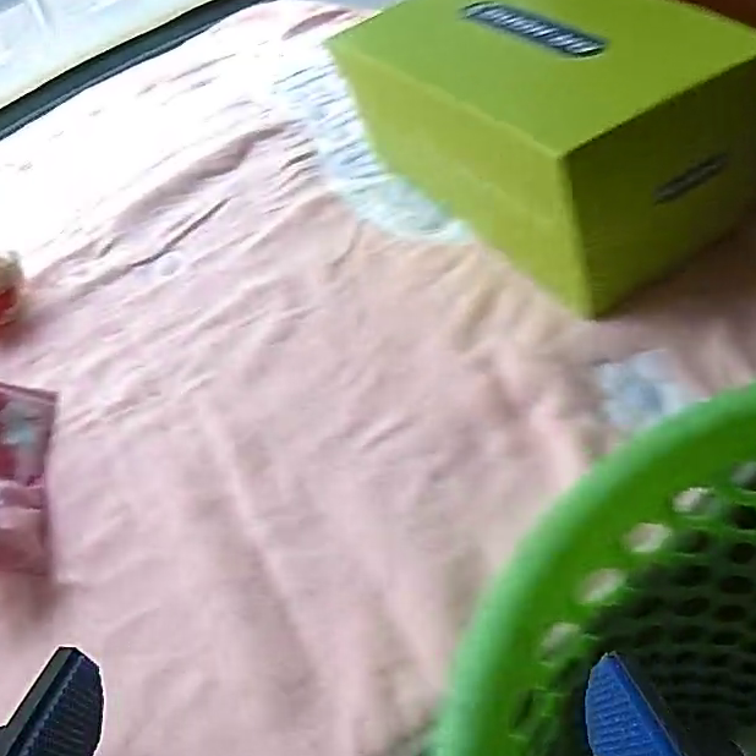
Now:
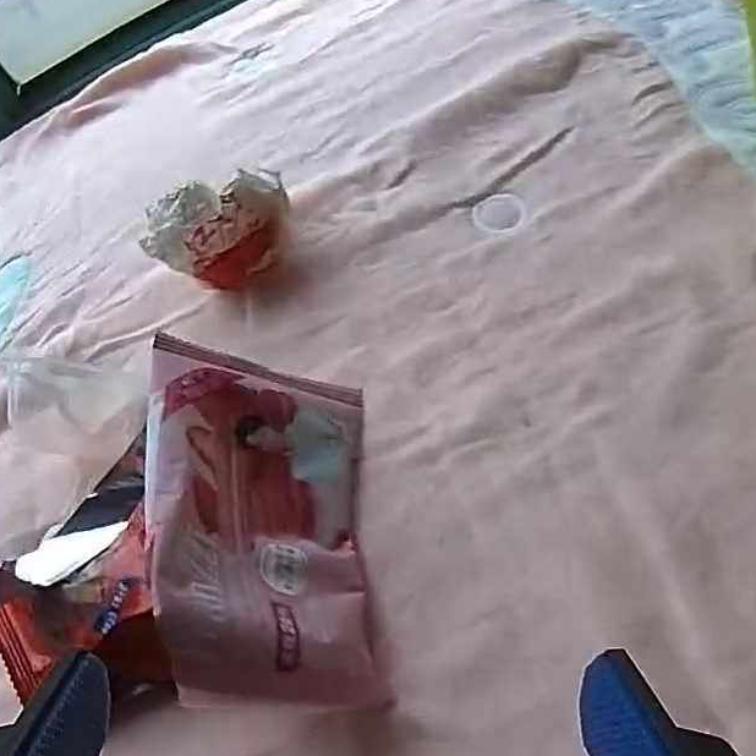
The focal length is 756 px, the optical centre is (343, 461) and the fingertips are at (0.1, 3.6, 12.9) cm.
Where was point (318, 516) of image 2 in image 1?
[17, 466]
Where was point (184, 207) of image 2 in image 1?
out of view
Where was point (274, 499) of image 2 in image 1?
out of view
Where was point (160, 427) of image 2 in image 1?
out of view
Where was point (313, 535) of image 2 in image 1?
[12, 477]
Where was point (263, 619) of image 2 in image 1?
out of view
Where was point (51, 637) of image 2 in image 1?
out of view
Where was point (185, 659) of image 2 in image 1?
out of view
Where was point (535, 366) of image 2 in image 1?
[167, 358]
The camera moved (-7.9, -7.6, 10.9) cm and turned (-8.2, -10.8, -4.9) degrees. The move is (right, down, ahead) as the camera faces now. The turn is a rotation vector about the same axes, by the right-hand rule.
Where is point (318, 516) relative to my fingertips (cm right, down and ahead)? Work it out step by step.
Match in image 1: (17, 466)
Lens distortion: significant, but it mostly cancels in the depth
Corrected for the turn = (17, 466) rotated by (8.2, 10.8, 4.9) degrees = (178, 339)
Parallax in y = 339 - 516 = -177 px
Pixels from centre = 339 - 461 = -122 px
Depth = (focal length × move down - pixels from centre × move ahead) / parallax = (756 × (-7.6) - (-122) × 10.9) / (-177) = (-5745.6 - (-1329.8)) / (-177) = -4415.8 / (-177) = 24.9 cm
Right of the camera = (x - centre x) × depth / focal length = (318 - 343) × 24.9 / 756 = -0.8 cm
Down from the camera = (y - centre y) × depth / focal length = (516 - 461) × 24.9 / 756 = 1.8 cm
Offset = (right, down, depth) - fingertips = (-0.8, 1.8, 24.9) - (0.1, 3.6, 12.9) = (-0.9, -1.8, 12.0) cm
Between the fingers? no
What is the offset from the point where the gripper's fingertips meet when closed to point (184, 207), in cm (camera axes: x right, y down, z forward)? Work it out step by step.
Match in image 1: out of view, so can't triangulate
Depth ≈ 30.9 cm
Right of the camera ≈ -6.9 cm
Down from the camera ≈ -11.0 cm
Offset = (right, down, depth) - fingertips = (-6.9, -11.0, 30.9) - (0.1, 3.6, 12.9) = (-7.0, -14.6, 18.0) cm
Between the fingers? no
